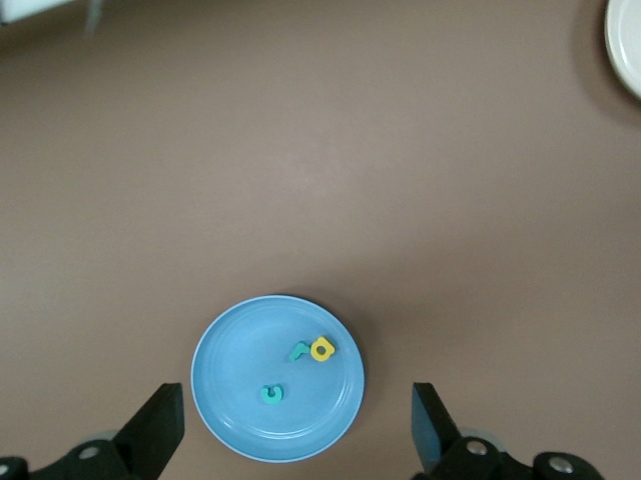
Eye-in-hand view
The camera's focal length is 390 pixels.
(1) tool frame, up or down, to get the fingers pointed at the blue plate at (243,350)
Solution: down
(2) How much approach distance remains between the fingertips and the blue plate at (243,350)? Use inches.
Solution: 11.3 inches
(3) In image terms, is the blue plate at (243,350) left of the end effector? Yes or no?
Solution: yes
